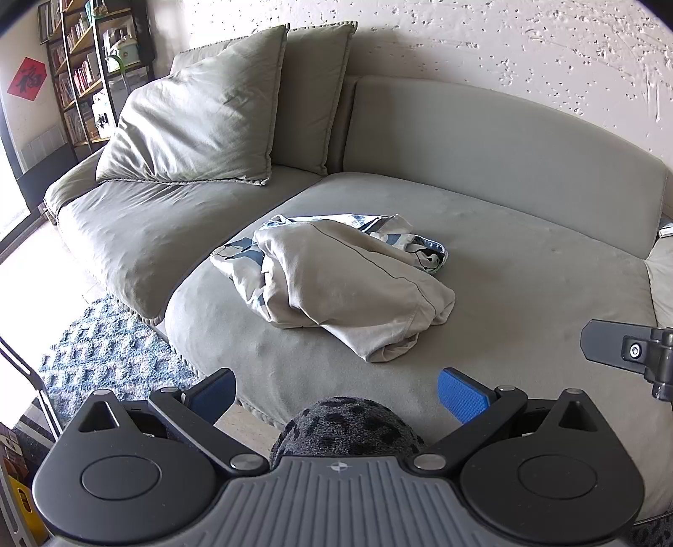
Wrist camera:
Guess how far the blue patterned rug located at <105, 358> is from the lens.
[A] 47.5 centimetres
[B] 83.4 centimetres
[B] 83.4 centimetres
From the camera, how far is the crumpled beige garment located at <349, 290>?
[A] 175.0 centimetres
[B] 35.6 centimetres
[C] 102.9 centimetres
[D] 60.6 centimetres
[B] 35.6 centimetres
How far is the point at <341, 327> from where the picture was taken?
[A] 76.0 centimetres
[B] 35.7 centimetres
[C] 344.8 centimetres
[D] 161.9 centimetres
[B] 35.7 centimetres
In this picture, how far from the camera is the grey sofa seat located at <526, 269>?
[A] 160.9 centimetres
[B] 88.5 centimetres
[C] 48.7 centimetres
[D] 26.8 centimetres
[C] 48.7 centimetres
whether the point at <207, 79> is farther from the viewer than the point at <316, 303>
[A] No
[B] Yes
[B] Yes
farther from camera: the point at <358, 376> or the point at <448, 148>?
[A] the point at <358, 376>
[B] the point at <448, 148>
[B] the point at <448, 148>
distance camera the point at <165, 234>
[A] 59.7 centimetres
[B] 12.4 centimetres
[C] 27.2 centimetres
[A] 59.7 centimetres
